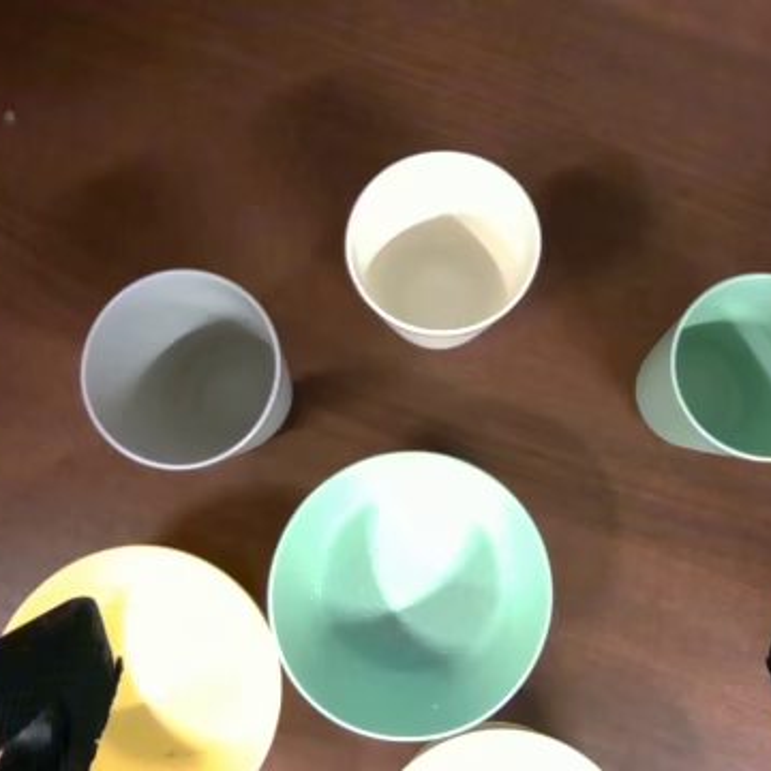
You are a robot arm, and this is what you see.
Measured at the fingertips, my distance to the yellow bowl @ 198,699 is 28.4 cm.
Measured at the fingertips, my distance to the green cup @ 754,371 is 29.5 cm.
